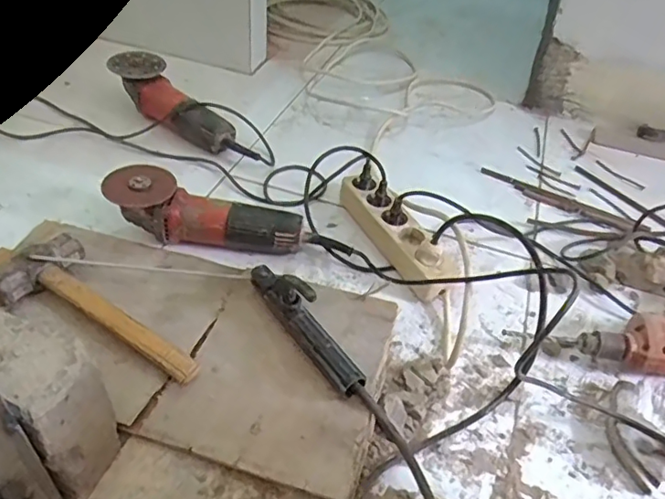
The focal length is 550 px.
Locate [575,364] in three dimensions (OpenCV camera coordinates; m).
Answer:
(0.301, 0.142, 0.682)

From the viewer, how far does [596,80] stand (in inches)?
44.21

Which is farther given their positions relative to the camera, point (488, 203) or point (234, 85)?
point (234, 85)

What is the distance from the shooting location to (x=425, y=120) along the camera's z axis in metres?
1.083

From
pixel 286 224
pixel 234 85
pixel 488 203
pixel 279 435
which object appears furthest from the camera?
pixel 234 85

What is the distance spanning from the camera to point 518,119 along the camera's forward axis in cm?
112.6

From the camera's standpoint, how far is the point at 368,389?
57.3 cm

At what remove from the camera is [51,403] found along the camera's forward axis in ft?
1.355

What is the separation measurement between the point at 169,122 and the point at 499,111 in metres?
0.659

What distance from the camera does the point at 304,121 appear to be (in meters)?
1.067

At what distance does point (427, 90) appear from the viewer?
3.902ft

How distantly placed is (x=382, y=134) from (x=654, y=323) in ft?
1.860

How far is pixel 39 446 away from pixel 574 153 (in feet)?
3.260

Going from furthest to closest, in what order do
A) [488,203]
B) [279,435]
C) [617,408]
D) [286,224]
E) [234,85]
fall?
[234,85]
[488,203]
[286,224]
[617,408]
[279,435]

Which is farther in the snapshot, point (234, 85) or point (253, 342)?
point (234, 85)

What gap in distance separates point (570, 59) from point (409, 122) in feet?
1.144

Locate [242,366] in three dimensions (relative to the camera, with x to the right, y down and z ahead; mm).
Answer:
(-99, 128, 603)

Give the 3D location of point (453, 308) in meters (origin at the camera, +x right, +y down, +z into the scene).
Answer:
(0.158, 0.077, 0.717)

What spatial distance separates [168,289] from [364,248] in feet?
0.919

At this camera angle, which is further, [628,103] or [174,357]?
[628,103]

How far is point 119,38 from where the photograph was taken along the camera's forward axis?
120.9 centimetres

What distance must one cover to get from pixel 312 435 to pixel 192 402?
0.131 meters

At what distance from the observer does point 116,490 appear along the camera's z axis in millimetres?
513
